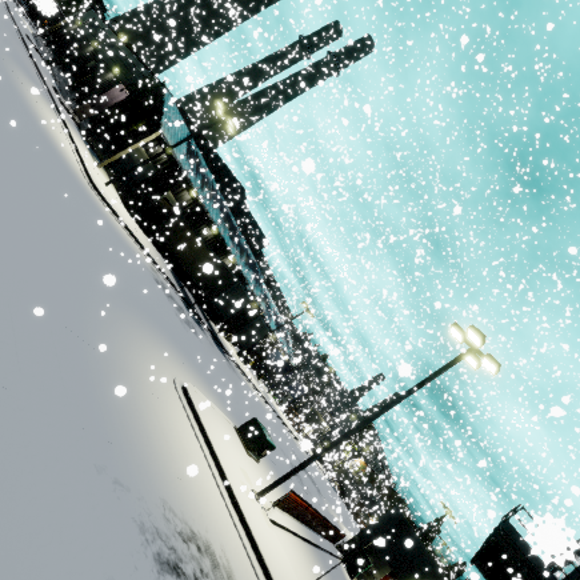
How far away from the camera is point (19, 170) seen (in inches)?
564

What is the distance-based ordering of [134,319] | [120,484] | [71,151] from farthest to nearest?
1. [71,151]
2. [134,319]
3. [120,484]

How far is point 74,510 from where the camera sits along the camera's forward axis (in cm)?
580

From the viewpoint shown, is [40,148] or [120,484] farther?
[40,148]

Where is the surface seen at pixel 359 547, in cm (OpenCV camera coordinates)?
(451, 1684, 2605)

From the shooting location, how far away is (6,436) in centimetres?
557

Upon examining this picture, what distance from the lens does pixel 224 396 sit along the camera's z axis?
2406 centimetres

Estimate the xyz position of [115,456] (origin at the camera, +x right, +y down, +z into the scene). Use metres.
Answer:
(-3.25, 3.14, 7.87)

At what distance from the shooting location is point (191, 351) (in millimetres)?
23102

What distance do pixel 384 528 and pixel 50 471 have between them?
27.1 metres

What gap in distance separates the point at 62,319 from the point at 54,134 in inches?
793

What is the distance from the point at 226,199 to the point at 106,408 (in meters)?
40.1

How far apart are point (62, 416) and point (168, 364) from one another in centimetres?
937

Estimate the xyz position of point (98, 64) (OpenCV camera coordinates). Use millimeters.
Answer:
(-18716, -21762, 45534)

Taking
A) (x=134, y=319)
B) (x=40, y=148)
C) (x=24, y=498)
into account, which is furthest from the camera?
(x=40, y=148)

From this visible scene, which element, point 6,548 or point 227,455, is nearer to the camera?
point 6,548

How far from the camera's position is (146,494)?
8.01 m

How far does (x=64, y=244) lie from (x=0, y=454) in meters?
9.65

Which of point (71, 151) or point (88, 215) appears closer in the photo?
point (88, 215)

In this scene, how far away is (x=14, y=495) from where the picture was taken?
5.01 metres

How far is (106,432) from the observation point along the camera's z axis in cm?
815

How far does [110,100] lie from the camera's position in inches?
1630

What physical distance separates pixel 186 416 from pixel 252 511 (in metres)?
3.76
